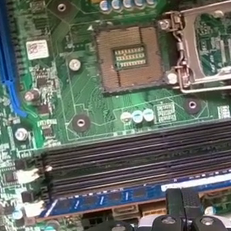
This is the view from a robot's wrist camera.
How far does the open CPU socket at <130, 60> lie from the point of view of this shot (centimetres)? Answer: 20.7
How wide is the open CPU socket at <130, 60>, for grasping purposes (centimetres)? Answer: 3.9
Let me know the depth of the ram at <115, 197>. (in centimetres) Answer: 18.6
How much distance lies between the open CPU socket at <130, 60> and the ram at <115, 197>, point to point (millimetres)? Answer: 87
